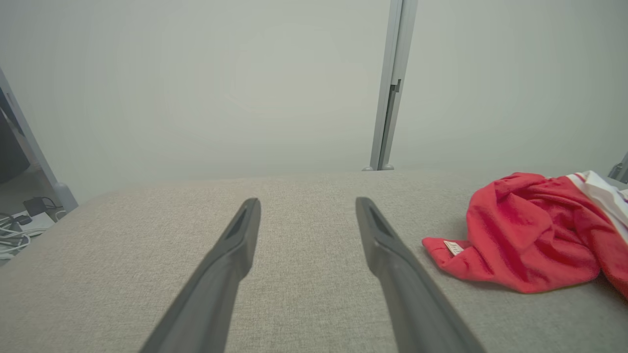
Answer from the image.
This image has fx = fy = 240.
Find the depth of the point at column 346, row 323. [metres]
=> 0.199
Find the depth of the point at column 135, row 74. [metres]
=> 0.570
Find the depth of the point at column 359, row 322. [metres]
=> 0.199
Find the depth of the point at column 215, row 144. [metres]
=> 0.678
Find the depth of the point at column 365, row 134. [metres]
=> 0.719
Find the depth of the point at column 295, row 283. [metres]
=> 0.229
